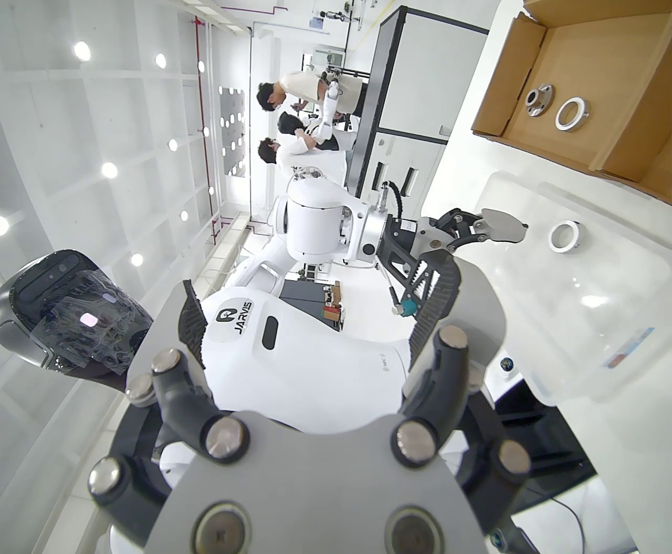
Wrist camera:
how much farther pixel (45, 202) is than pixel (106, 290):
2.4 m
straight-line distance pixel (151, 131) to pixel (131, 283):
2.6 m
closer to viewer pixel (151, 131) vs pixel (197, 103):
pixel (151, 131)
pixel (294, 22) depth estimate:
4.7 m
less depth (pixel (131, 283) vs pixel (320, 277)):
pixel (131, 283)
